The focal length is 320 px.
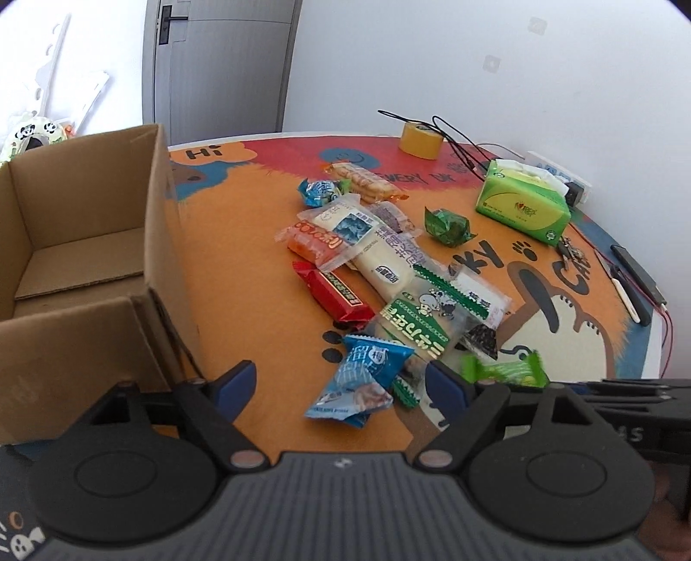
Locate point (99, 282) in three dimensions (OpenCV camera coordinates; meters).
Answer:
(-0.187, -0.005, 0.197)

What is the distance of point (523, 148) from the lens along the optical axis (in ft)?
2.366

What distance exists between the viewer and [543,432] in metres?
0.061

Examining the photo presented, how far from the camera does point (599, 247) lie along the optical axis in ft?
1.558

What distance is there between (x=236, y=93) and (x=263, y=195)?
5.555 feet

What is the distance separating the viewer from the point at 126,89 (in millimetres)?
1165

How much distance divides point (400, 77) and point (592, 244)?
92.2 cm

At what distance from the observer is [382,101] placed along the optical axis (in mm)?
1108

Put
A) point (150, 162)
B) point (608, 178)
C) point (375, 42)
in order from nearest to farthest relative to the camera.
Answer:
point (150, 162)
point (608, 178)
point (375, 42)

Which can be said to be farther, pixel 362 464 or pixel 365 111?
pixel 365 111

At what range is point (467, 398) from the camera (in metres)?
0.102

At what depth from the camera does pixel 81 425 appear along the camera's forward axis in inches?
2.25

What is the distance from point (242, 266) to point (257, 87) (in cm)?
185.3

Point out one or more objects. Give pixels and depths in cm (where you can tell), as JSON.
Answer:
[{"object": "red foil bar", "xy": [333, 294], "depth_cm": 22.1}, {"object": "open brown cardboard box", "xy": [160, 242]}, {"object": "blue-and-white plastic snack pouch", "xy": [363, 380], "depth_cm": 16.0}, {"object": "clear green-printed cracker pack", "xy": [426, 322]}]

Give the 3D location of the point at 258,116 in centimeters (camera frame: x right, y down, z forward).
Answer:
(-51.7, -107.4, 174.9)

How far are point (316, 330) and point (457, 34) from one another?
105.4cm

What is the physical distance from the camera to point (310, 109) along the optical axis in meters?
1.545

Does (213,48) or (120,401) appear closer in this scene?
(120,401)
